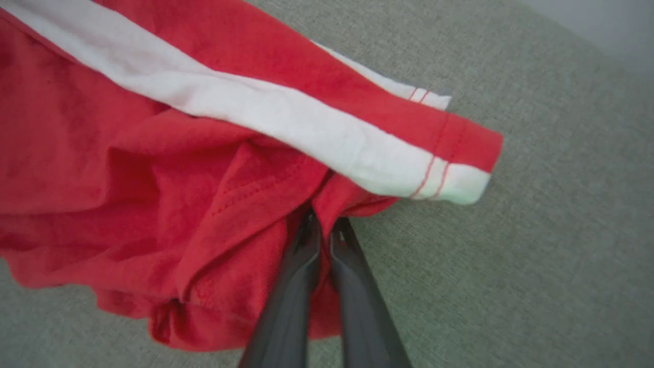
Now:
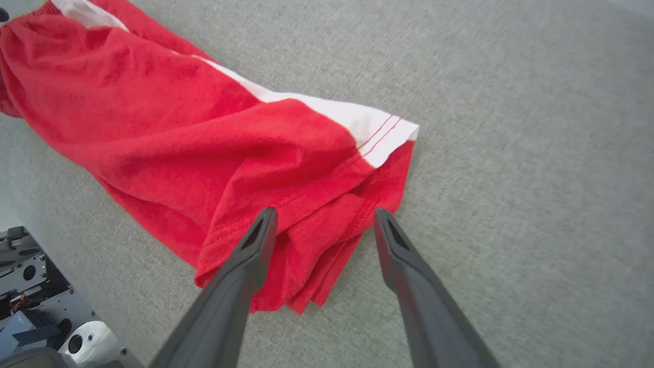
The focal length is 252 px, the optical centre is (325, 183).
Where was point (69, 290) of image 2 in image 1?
out of view
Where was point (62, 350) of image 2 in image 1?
out of view
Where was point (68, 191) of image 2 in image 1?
out of view
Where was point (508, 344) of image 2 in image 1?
out of view
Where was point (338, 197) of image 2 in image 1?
moved
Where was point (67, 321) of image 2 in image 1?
out of view
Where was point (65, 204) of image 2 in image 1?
out of view
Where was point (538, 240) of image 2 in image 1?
out of view
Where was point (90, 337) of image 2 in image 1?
out of view
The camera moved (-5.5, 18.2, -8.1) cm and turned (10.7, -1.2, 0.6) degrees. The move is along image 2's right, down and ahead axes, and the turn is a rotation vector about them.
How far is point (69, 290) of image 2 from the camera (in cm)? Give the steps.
Match in image 1: out of view, so can't triangulate
Estimated depth ≈ 37.5 cm
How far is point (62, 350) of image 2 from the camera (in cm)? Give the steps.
Match in image 1: out of view, so can't triangulate
Estimated depth ≈ 34.1 cm
